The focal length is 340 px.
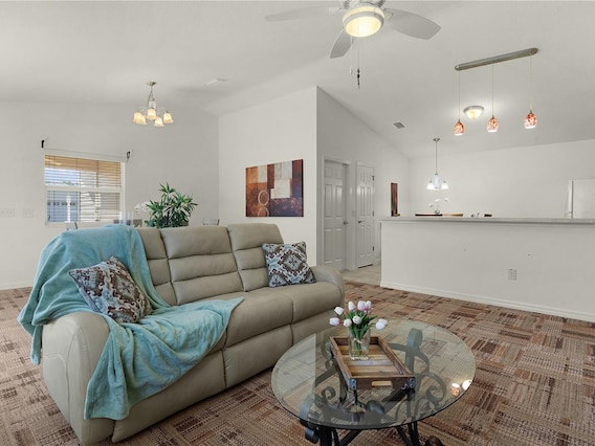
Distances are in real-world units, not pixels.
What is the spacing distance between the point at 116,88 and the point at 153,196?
1.97 m

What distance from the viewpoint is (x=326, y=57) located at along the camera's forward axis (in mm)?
4456

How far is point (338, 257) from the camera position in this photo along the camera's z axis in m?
6.26

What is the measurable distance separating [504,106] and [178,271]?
18.3 ft

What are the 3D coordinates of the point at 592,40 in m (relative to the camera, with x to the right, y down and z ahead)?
(3.23, -2.00, 3.79)

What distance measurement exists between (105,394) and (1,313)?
124 inches

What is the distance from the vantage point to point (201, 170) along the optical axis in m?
6.80

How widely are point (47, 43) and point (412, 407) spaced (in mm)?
4177

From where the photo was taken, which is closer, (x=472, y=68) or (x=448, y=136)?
(x=472, y=68)

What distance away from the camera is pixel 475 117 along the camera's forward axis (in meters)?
5.25

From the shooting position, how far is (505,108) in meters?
5.56

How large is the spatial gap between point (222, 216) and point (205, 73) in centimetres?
303

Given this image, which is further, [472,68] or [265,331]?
[472,68]

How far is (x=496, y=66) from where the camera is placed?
14.8ft

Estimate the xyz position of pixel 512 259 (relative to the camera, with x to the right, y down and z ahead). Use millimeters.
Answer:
(2478, 417, 3978)

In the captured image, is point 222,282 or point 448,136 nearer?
point 222,282

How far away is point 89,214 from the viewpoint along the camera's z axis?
5497 millimetres

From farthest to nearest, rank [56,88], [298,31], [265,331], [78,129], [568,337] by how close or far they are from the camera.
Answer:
[78,129] > [56,88] > [298,31] > [568,337] > [265,331]

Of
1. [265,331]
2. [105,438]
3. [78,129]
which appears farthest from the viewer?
[78,129]

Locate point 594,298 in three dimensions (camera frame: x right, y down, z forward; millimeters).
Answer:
(3012, 772, 3517)

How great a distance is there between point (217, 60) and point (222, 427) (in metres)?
4.02

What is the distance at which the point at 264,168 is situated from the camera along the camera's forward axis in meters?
6.19

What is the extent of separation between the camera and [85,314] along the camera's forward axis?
1678mm
